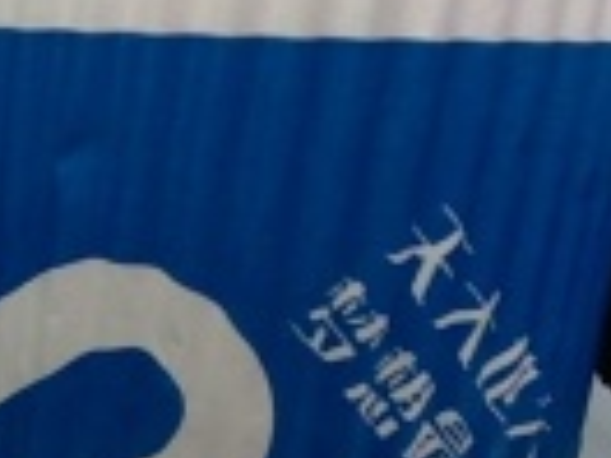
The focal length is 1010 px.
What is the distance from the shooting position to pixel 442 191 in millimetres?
66

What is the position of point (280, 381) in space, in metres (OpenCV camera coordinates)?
(-0.002, 0.010, 0.067)

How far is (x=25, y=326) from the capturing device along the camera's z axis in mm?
66

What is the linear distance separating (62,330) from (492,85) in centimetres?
3.2

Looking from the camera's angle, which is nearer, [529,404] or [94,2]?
[94,2]

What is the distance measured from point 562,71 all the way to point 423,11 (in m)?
0.012

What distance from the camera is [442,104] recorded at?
64 millimetres

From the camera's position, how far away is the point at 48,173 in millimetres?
61

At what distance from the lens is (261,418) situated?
0.068 meters

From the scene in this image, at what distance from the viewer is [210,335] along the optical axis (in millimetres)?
65

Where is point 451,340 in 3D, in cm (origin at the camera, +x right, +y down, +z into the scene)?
(0.9, 0.7, 7.0)

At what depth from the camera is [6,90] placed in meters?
0.060

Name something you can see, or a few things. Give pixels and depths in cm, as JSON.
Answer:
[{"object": "cup", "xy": [243, 215], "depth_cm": 6.2}]

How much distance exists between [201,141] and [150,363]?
1.6cm

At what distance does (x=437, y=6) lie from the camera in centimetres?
6.2

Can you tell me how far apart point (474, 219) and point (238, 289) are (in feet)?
0.053
